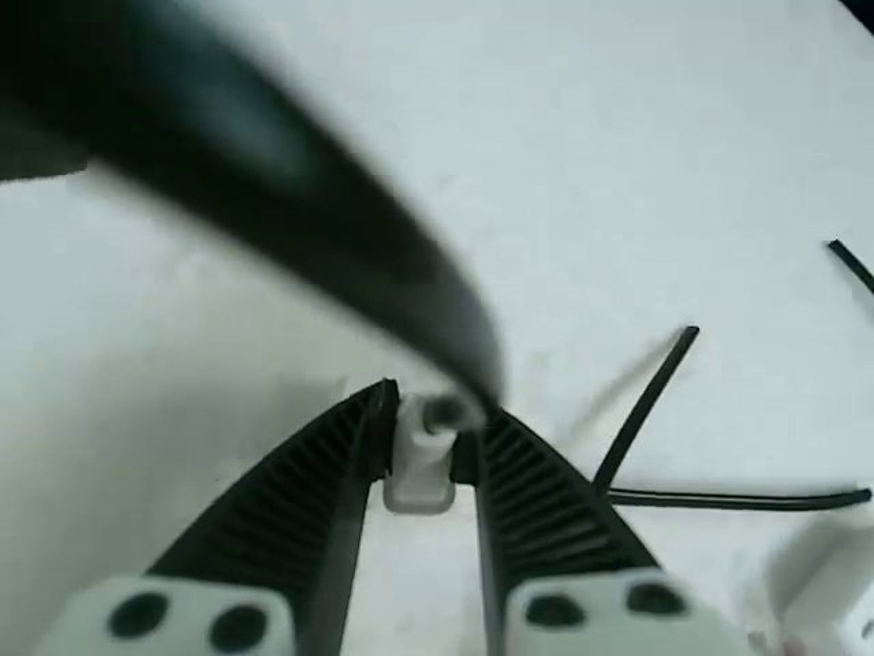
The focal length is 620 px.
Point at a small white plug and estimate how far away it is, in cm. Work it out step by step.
Position in the image: (415, 472)
Opposite edges: (423, 514), (446, 393)
Size in pixels = √((446 - 423)² + (514 - 393)²) = 123 px
Physical size ≈ 2.6 cm
Depth = focal length × physical size / size in pixels = 620 × 2.6 / 123 = 13.1 cm
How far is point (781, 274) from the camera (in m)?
0.245
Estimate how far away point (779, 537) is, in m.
0.200
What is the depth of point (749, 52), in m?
0.295
